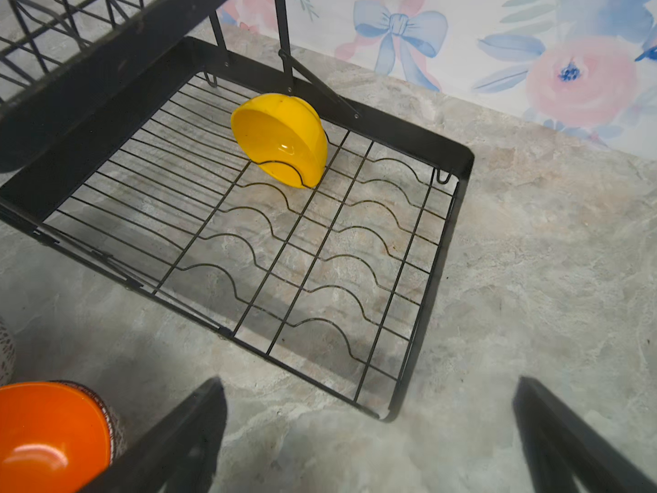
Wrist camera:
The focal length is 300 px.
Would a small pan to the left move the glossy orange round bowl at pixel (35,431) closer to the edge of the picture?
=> No
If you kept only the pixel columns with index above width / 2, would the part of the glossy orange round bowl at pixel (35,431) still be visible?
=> No
